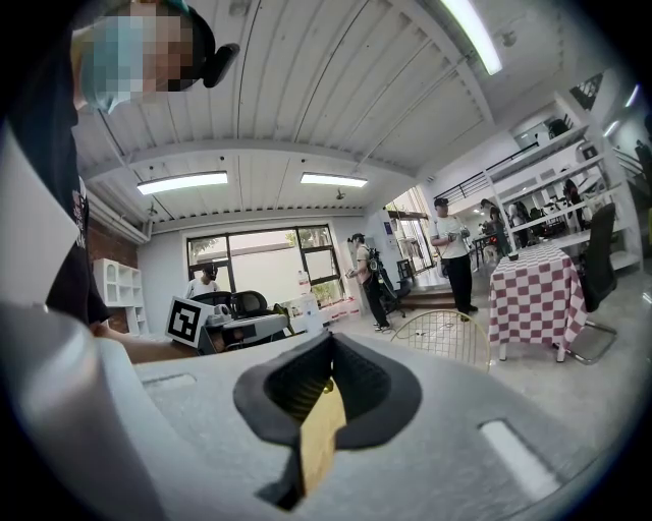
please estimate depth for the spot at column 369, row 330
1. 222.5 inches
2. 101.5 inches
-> 2. 101.5 inches
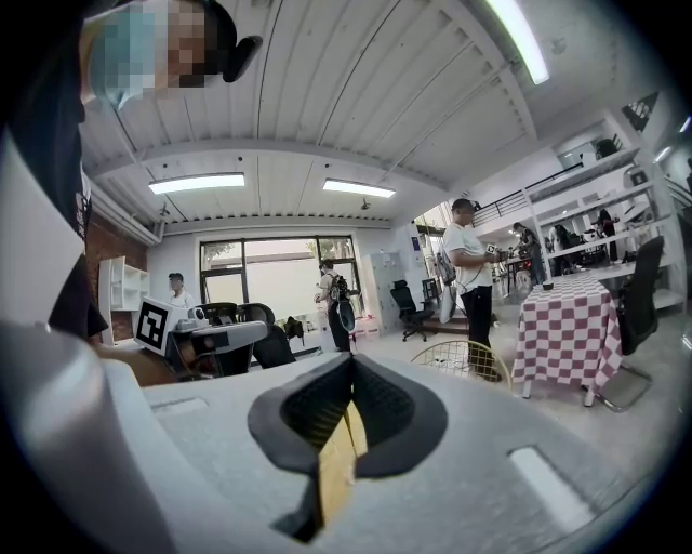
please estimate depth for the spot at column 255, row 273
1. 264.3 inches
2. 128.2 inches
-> 2. 128.2 inches
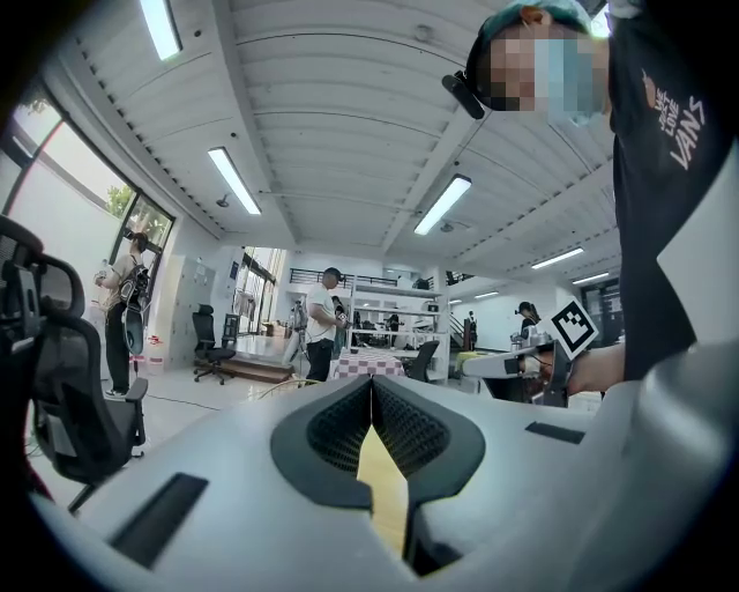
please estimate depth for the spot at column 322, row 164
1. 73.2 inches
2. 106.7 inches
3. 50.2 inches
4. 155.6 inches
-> 1. 73.2 inches
